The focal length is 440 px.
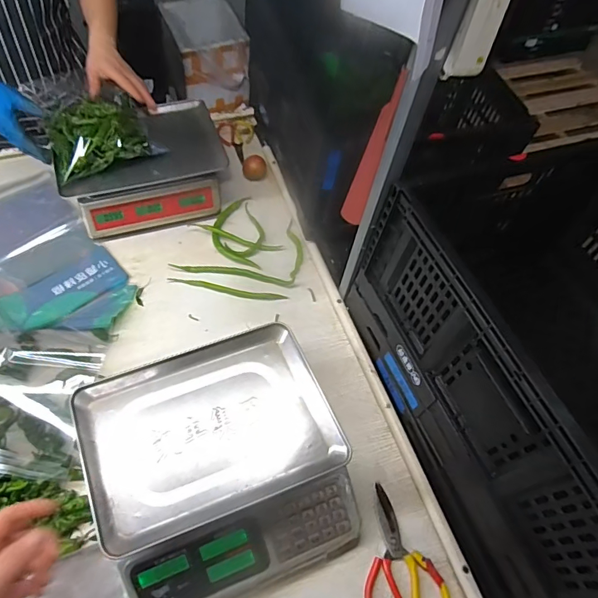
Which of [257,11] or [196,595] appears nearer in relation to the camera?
[196,595]

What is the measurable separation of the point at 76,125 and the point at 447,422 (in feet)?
2.808

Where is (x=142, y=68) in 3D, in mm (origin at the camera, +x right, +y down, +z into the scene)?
(-766, -1104, 2150)

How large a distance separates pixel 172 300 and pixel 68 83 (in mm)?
600

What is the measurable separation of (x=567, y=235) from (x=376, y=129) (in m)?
0.447

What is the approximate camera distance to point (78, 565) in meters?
0.562

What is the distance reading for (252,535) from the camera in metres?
0.554

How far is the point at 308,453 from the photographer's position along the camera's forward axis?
58.1cm

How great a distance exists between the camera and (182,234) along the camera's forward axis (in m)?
0.950

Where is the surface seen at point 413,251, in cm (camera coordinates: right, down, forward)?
(15.7, -6.3, 65.0)

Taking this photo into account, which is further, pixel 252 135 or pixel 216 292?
pixel 252 135

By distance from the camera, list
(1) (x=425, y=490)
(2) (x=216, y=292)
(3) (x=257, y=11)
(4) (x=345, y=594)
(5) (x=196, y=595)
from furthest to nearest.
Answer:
1. (3) (x=257, y=11)
2. (2) (x=216, y=292)
3. (1) (x=425, y=490)
4. (4) (x=345, y=594)
5. (5) (x=196, y=595)

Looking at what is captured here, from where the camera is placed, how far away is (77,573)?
558 millimetres

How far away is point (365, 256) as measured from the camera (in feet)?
2.522

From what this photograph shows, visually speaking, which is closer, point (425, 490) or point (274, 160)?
point (425, 490)

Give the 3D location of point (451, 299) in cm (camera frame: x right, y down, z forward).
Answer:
(19.5, 0.5, 60.3)

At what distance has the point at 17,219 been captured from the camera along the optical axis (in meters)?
0.929

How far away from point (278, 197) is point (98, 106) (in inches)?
16.53

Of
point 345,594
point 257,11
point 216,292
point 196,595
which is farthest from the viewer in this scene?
point 257,11

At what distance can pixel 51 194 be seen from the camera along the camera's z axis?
38.48 inches

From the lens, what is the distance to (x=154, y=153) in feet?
2.940

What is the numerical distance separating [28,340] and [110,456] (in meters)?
0.356

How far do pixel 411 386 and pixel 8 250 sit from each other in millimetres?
857
